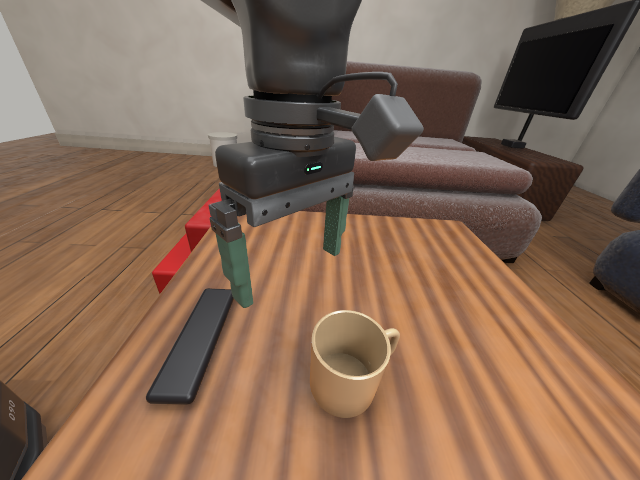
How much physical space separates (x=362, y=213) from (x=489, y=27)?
2539 mm

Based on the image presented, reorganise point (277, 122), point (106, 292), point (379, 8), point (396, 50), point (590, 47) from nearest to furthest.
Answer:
point (277, 122) < point (106, 292) < point (590, 47) < point (379, 8) < point (396, 50)

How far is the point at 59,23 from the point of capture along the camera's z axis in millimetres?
2287

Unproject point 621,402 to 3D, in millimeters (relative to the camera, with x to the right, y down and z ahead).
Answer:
(436, 235, 361)

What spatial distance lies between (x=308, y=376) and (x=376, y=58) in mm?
2920

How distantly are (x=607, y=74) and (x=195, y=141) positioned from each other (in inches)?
171.80

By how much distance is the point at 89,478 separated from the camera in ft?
0.840

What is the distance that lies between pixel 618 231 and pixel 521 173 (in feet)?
4.751

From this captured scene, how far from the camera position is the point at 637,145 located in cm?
237.7

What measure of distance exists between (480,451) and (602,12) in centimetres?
253.4

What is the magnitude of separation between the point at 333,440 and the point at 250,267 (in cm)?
35.9

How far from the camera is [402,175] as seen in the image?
50.05 inches

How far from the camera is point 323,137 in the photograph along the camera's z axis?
175 mm

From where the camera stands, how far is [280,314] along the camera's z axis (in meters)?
0.452

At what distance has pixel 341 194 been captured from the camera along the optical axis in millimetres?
233

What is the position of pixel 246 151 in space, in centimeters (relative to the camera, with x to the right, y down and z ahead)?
(-4.8, -5.8, 16.5)

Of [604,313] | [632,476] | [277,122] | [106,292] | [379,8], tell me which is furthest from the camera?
[379,8]

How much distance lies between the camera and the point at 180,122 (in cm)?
273.2

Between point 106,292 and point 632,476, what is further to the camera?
point 106,292

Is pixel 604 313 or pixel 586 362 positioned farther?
pixel 604 313

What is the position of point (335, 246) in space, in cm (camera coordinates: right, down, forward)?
(1.8, 0.8, 29.0)

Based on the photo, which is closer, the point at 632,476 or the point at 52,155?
the point at 632,476

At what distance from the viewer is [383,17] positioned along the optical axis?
2278 mm
